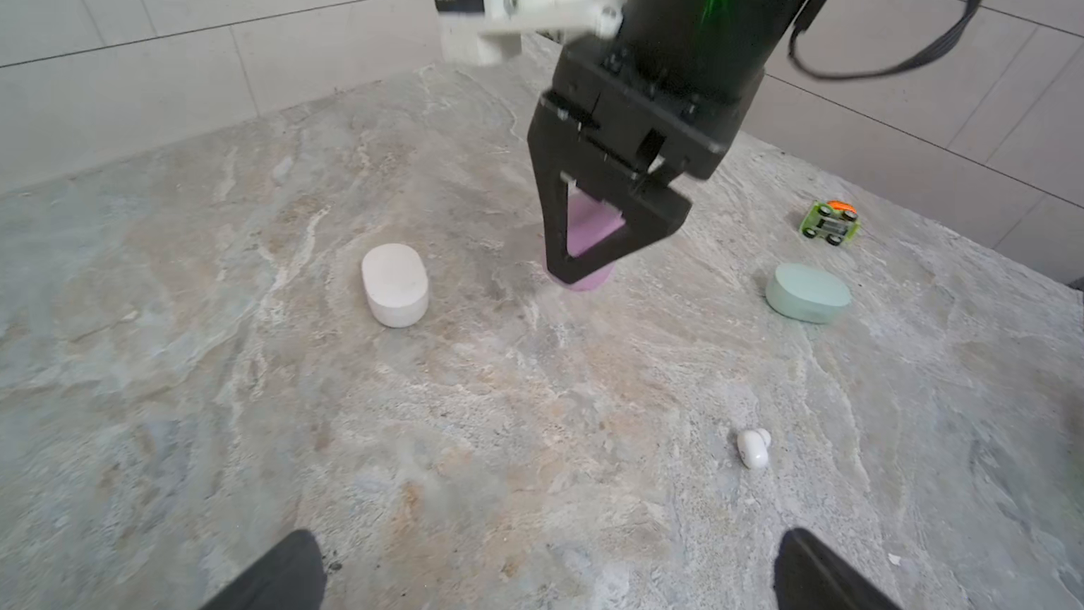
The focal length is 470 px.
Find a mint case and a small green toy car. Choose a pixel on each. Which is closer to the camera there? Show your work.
Mint case: pixel (808, 289), depth: about 36.4 cm
Small green toy car: pixel (832, 222), depth: about 44.6 cm
Comparison: 36.4 < 44.6
Closer: mint case
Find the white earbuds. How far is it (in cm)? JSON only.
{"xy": [751, 447], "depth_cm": 27.6}
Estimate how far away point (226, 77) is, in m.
0.466
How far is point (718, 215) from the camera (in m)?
0.451
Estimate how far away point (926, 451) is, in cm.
30.0
